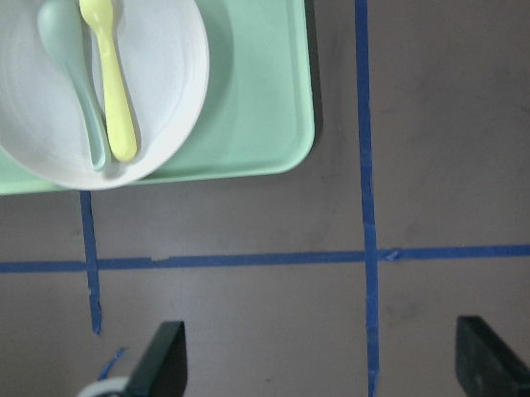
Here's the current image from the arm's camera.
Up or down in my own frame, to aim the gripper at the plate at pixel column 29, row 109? Up.
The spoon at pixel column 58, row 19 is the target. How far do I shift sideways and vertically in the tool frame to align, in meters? 0.194 m to the left; 0.156 m up.
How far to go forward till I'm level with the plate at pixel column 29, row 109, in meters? 0.229 m.
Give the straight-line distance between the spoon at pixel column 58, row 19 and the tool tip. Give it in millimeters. 324 mm.
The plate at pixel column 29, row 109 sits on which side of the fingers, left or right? Left.
